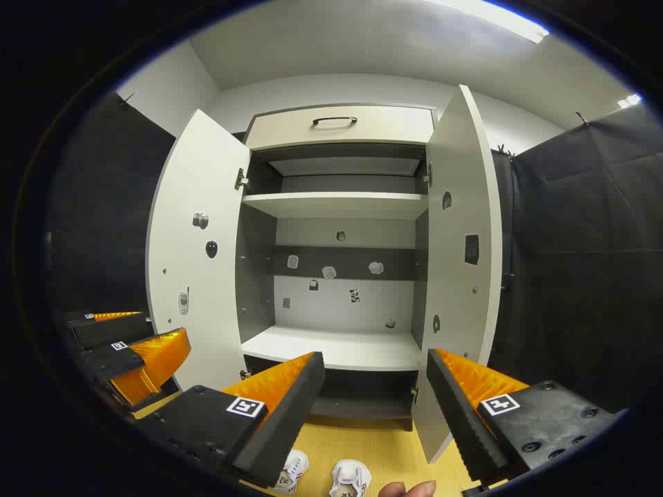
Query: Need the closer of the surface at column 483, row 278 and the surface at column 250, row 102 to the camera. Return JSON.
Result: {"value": "surface at column 483, row 278"}
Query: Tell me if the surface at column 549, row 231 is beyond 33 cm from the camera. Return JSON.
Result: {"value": true}
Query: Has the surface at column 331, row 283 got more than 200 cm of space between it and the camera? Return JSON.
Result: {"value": false}
